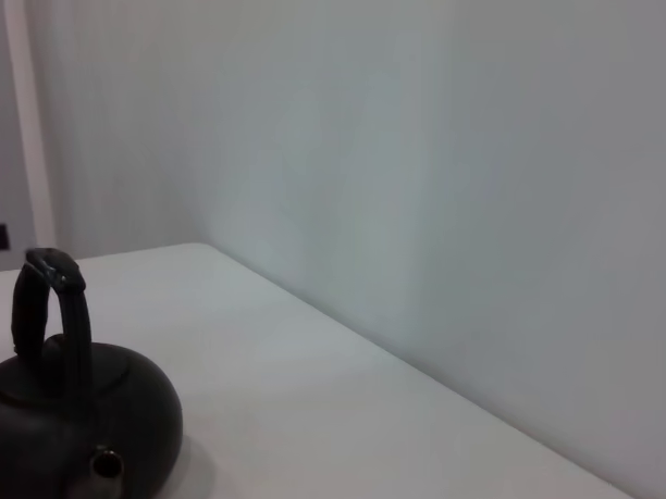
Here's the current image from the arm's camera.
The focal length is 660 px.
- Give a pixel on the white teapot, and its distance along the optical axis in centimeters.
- I can't answer that: there isn't a white teapot in the photo.
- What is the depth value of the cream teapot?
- I can't see the cream teapot here.
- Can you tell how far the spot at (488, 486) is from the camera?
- 43.6 cm
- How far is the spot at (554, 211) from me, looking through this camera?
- 44.1 cm
